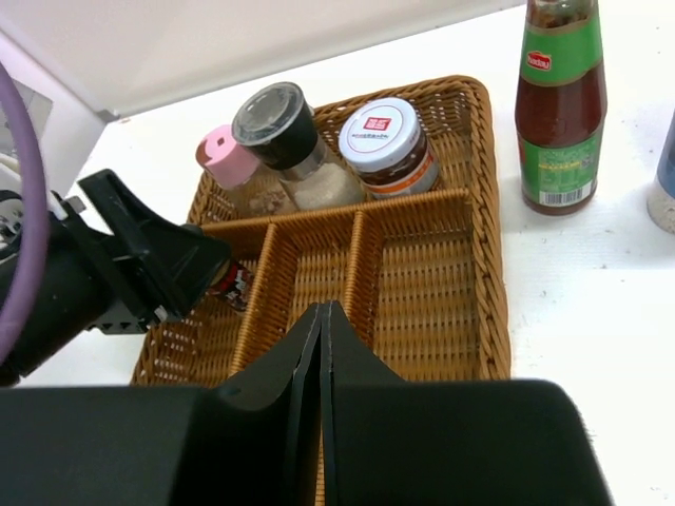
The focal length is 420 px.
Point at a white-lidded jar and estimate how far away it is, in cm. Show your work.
Pixel: (385, 144)
Edge pixels: (366, 105), (406, 195)
Span in the image = sqrt((406 - 366)**2 + (195 - 105)**2) = 98 px
Real span ~ 7.5 cm
Depth = focal length * real span / span in the image = 420 * 7.5 / 98 = 32.1 cm
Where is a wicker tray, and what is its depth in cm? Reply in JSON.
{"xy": [411, 264], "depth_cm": 34.8}
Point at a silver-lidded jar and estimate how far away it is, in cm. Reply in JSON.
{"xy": [272, 125], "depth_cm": 29.6}
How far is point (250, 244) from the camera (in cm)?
40.6
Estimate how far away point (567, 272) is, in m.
0.300
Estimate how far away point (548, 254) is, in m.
0.312
